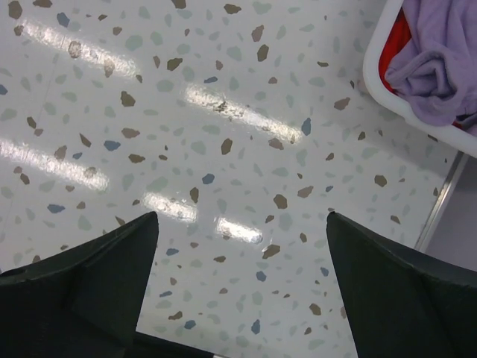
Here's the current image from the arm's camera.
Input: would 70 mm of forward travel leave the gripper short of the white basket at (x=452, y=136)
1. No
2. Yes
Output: 2.
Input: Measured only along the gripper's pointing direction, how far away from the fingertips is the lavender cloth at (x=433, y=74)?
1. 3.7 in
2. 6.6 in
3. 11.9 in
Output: 2.
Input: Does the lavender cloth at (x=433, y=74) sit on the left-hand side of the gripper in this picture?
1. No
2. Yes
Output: 1.
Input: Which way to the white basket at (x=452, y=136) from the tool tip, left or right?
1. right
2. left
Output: 1.
